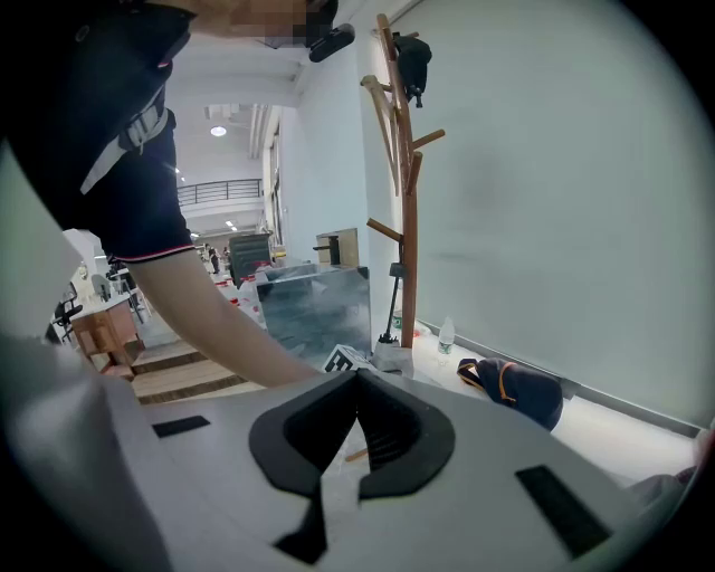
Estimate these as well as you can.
> The point at x=354, y=167 vs the point at x=482, y=255: is the first one farther from the camera?
Yes.
> I need to know which of the point at x=267, y=310 and the point at x=398, y=330 is farther from the camera.
The point at x=398, y=330.
> Tell me the distance from the viewpoint to the point at x=504, y=301.
~51.4 centimeters.
> Are the camera and the point at x=314, y=232 separated by more than 300 centimeters?
No.
> Estimate depth: the point at x=374, y=299.
~88.2 centimeters.
> The point at x=267, y=310 is how far from the point at x=314, y=232?
~98.6 centimeters.
> How far off is the point at x=398, y=330 from the point at x=374, y=299?
~20.6 centimeters.
